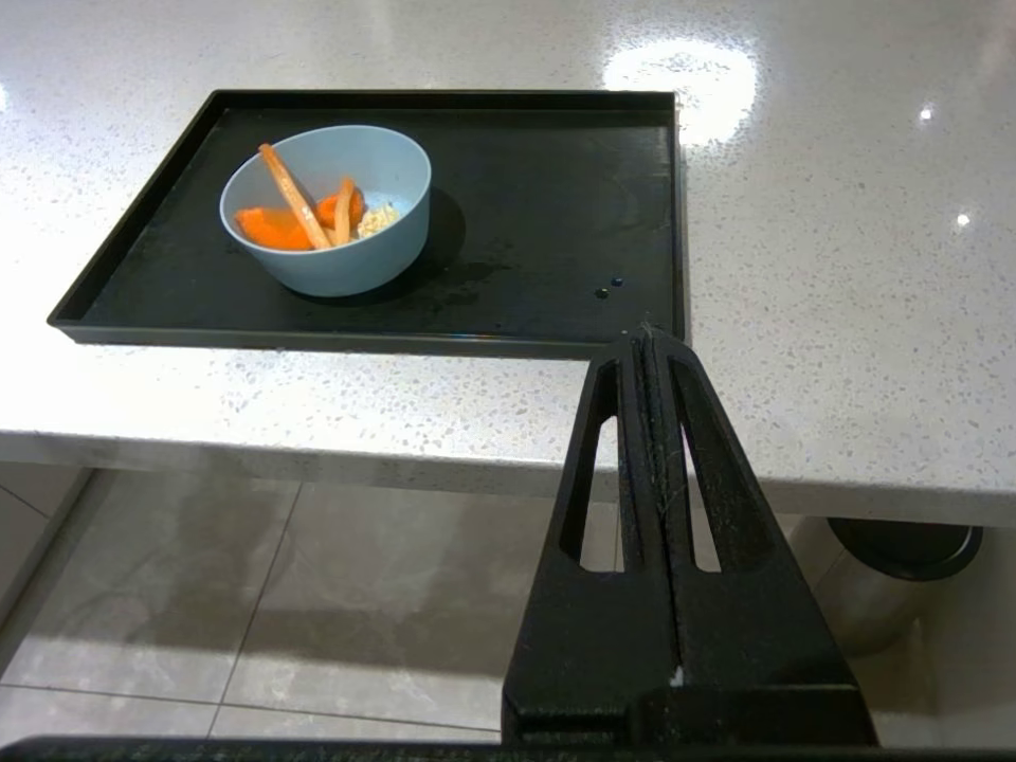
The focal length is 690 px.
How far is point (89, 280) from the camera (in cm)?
38.0
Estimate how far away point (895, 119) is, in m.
0.491
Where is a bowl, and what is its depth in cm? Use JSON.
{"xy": [366, 151], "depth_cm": 42.3}
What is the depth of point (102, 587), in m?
1.156
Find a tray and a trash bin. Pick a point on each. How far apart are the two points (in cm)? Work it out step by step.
Tray: at (549, 266), depth ≈ 39.7 cm
Trash bin: at (878, 564), depth ≈ 85.5 cm
Offset across the image ≈ 48.6 cm
Depth offset = 85.5 - 39.7 = 45.8 cm
Total distance = sqrt(offset across the image^2 + depth offset^2) = sqrt(48.6^2 + 45.8^2) = 66.8 cm
